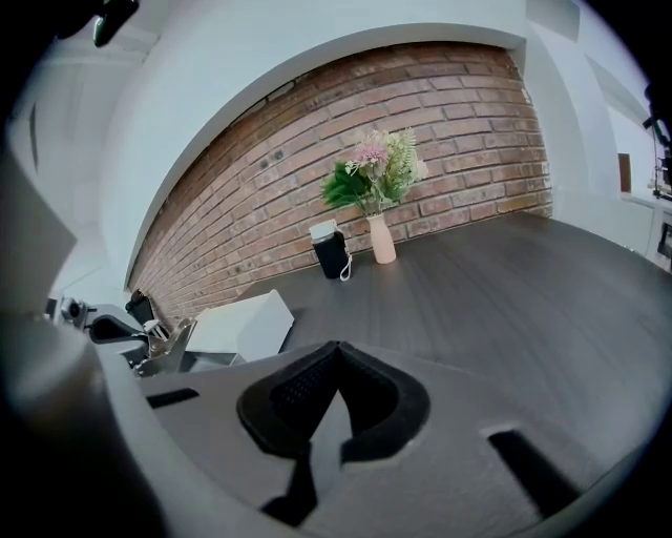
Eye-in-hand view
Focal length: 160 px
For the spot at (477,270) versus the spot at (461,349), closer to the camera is the spot at (461,349).
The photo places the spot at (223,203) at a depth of 0.607 meters.
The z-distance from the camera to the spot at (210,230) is 0.679 meters.
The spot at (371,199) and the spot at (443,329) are 0.316 meters apart.
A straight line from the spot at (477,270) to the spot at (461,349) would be 0.180 meters long.
